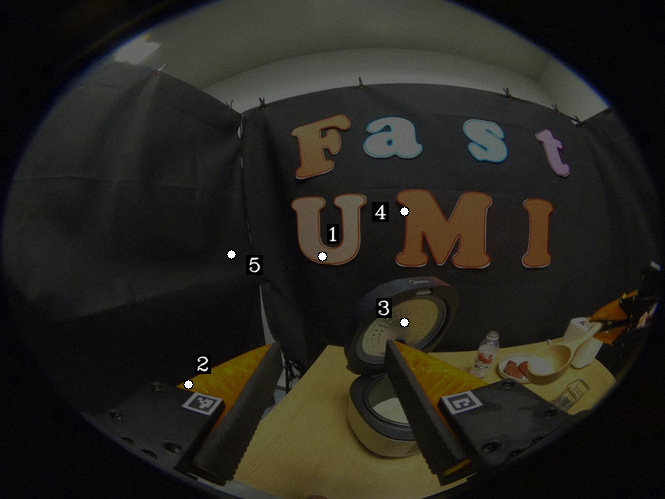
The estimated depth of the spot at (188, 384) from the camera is 75 mm.
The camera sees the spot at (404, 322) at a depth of 372 mm.
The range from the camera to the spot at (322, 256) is 869 mm.
